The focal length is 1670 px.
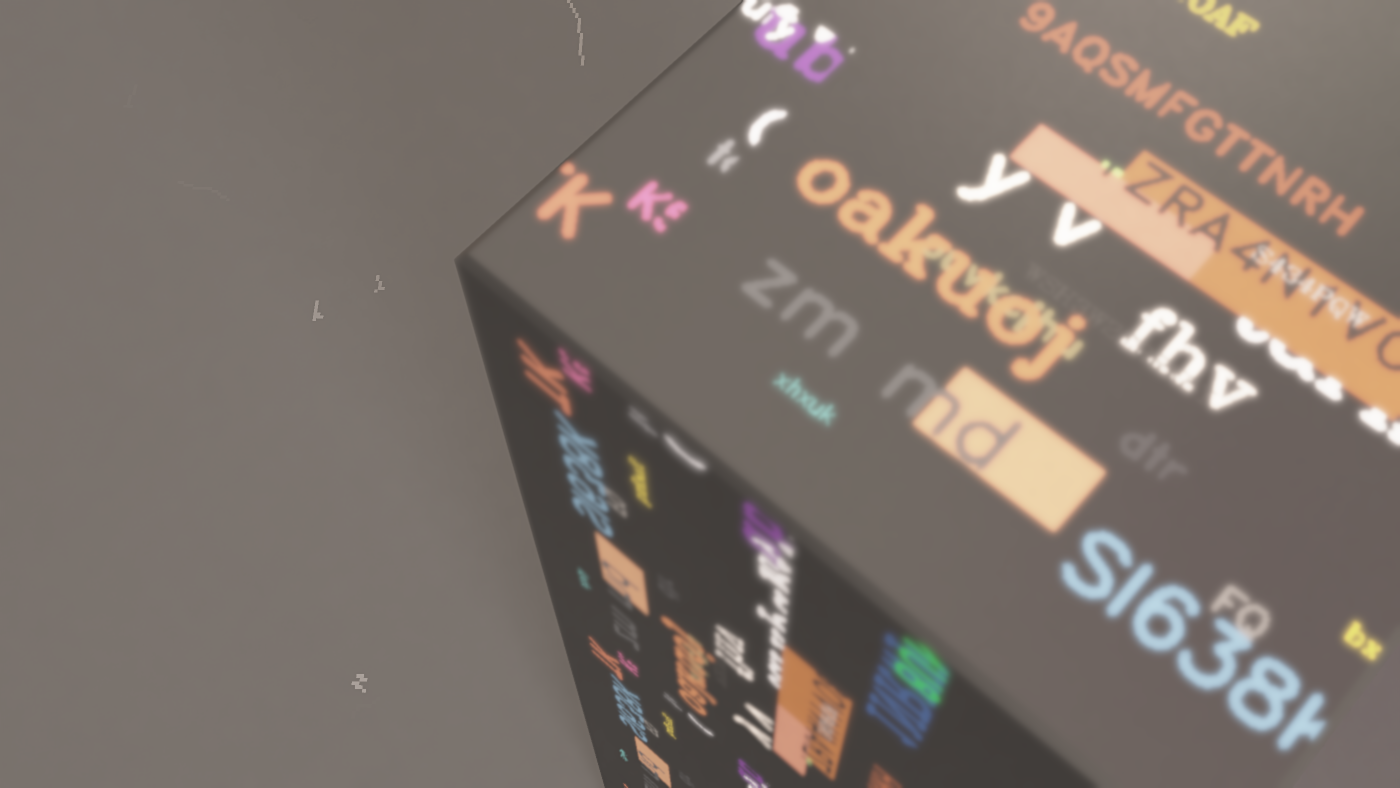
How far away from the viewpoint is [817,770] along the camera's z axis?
0.536 feet

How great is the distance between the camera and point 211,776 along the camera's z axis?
1.020ft

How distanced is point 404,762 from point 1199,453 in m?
0.222

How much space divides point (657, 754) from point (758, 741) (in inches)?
2.06

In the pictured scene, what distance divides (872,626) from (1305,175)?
4.9 cm

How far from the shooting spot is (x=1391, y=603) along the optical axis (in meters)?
0.114

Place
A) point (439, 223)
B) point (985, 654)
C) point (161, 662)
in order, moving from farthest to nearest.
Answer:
point (439, 223) > point (161, 662) > point (985, 654)

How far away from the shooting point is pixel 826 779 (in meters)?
0.163

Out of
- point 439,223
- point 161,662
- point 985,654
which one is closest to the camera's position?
point 985,654

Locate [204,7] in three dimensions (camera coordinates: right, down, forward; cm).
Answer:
(-11.6, -9.0, 39.1)

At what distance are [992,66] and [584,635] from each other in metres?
0.093

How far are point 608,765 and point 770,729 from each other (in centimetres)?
10.2

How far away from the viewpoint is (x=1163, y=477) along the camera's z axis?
11.9 cm

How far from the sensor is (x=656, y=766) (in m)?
0.230

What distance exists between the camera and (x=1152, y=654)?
113 millimetres

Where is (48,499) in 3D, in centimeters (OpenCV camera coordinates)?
(-13.1, 2.1, 33.6)

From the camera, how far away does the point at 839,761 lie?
15.5 cm

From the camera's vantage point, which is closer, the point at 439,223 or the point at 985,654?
the point at 985,654

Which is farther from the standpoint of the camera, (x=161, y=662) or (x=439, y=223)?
(x=439, y=223)

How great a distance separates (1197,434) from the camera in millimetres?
120

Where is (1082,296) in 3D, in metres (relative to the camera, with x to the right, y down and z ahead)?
(0.029, -0.007, 0.125)

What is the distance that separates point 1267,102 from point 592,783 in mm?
211
